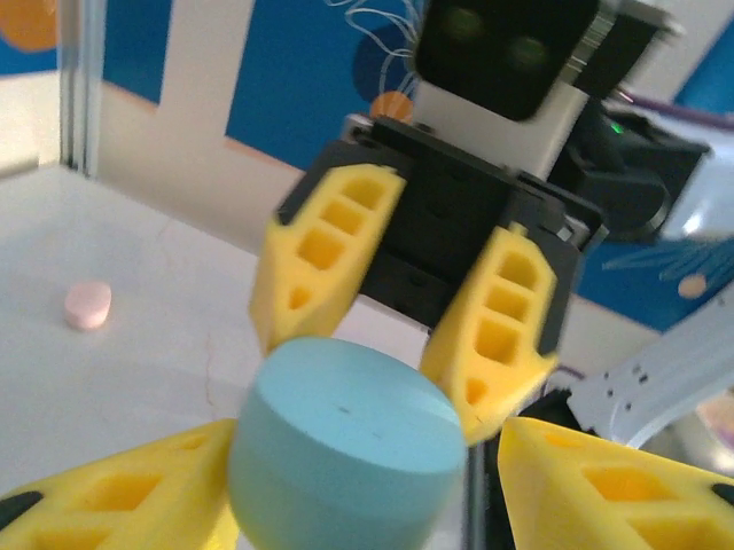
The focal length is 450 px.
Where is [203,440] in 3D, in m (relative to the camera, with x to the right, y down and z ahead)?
(-0.030, 0.030, 0.081)

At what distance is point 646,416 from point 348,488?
1.336 feet

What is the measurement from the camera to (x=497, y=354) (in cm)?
11.7

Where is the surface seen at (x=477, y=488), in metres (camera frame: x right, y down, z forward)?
(0.118, 0.231, 0.482)

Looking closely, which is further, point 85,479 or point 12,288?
point 12,288

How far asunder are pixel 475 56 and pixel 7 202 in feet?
2.253

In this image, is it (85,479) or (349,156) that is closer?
(85,479)

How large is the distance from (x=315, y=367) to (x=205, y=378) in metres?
0.439

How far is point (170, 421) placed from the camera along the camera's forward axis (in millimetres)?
427

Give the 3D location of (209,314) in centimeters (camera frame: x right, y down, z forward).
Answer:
(-19.6, 5.0, 55.7)

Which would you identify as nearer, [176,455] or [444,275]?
[176,455]

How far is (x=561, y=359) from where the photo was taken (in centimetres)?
75.6

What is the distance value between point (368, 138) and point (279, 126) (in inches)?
22.27

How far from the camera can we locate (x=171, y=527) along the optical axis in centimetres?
6.1

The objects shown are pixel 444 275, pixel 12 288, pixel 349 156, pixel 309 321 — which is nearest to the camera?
pixel 309 321

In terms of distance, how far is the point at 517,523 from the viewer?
0.082 m

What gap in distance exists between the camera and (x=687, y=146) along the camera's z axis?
0.226 m

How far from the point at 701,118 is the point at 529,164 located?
0.658 feet

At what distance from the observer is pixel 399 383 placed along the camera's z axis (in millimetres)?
84

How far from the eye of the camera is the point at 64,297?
1.632 ft

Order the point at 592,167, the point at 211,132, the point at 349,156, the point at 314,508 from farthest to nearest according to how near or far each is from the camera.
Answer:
the point at 211,132, the point at 592,167, the point at 349,156, the point at 314,508

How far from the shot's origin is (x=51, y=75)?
0.650m
